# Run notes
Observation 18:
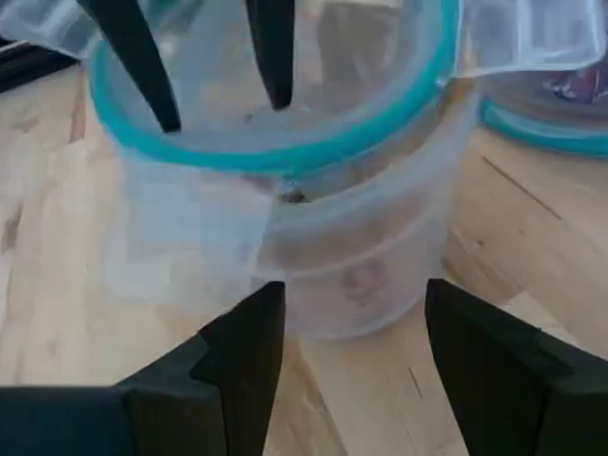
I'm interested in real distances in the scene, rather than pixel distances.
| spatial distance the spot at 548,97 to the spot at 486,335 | 17.8 centimetres |
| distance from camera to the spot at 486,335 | 7.4 centimetres |
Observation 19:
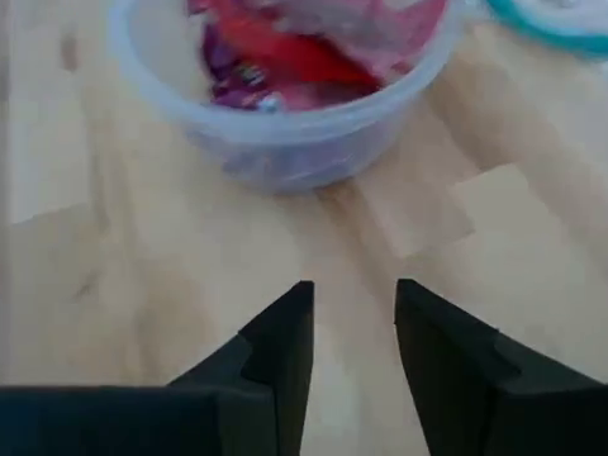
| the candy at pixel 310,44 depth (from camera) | 19.4 centimetres |
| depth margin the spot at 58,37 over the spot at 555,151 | 7.2 centimetres |
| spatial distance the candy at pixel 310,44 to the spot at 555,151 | 15.1 centimetres |
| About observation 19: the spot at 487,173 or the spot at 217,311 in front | The spot at 217,311 |
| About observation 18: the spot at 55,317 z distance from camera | 20.9 centimetres |
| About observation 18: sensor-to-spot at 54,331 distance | 20.3 centimetres |
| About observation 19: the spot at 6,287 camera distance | 19.9 centimetres |
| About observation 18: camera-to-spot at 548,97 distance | 20.2 centimetres |
